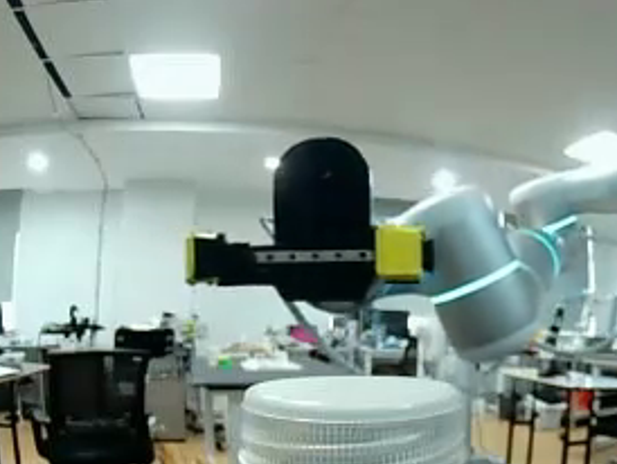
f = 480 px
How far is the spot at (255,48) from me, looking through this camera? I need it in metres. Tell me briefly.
The spot at (255,48) lies at roughly 2.43 m from the camera.
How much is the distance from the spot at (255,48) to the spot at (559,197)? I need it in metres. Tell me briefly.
The straight-line distance between the spot at (255,48) and the spot at (559,197) is 2.11 m.
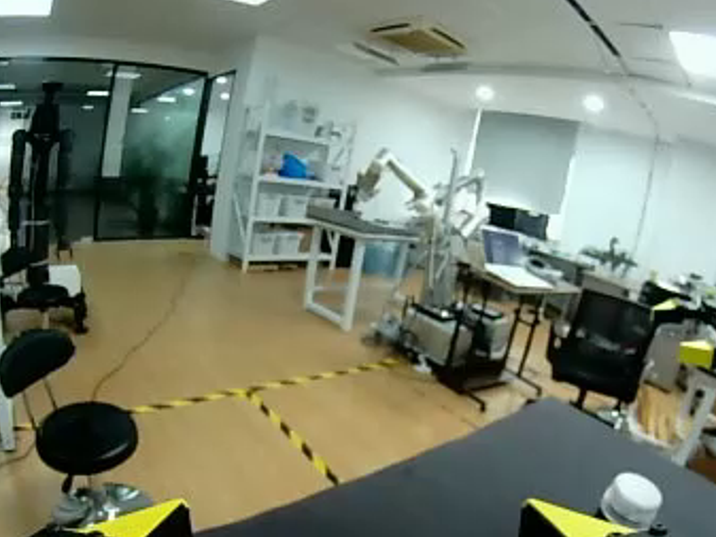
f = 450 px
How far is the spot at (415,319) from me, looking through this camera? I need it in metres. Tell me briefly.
The spot at (415,319) lies at roughly 2.75 m from the camera.
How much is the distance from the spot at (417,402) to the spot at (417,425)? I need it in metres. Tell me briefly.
The straight-line distance between the spot at (417,402) and the spot at (417,425) is 0.23 m.
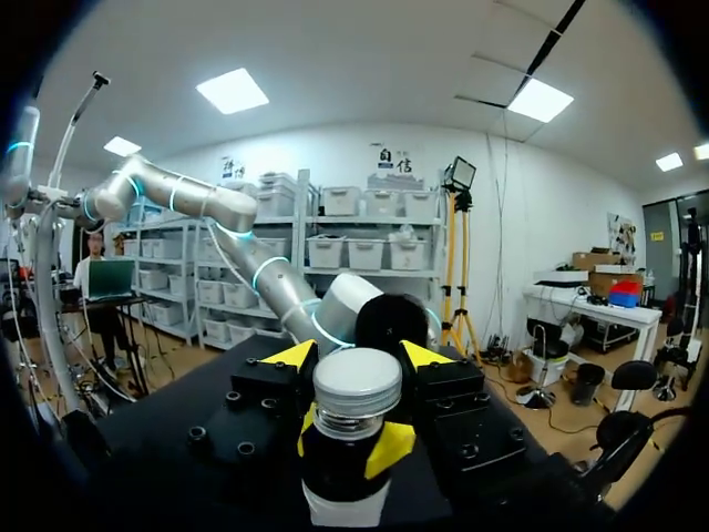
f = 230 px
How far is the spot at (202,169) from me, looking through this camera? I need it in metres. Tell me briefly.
The spot at (202,169) lies at roughly 2.42 m from the camera.
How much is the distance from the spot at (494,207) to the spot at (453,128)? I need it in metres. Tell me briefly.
The straight-line distance between the spot at (494,207) and the spot at (453,128) is 0.99 m.
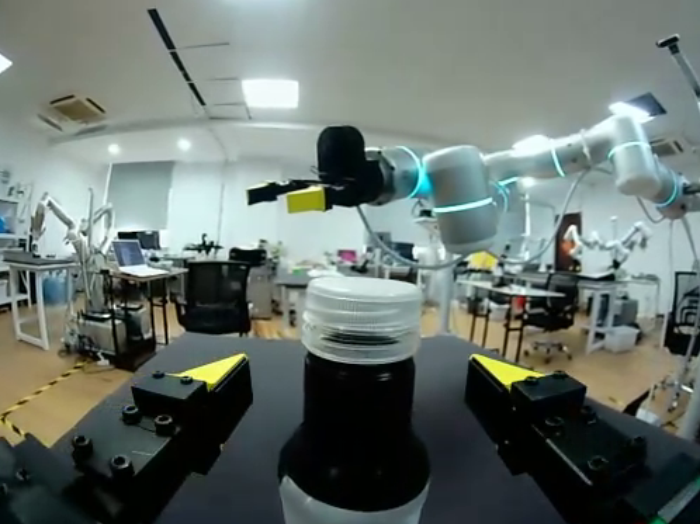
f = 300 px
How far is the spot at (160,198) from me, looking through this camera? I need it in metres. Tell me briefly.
The spot at (160,198) lies at roughly 3.73 m from the camera.
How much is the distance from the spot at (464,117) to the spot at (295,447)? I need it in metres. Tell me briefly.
The straight-line distance between the spot at (464,117) and the spot at (295,447) is 3.32 m.
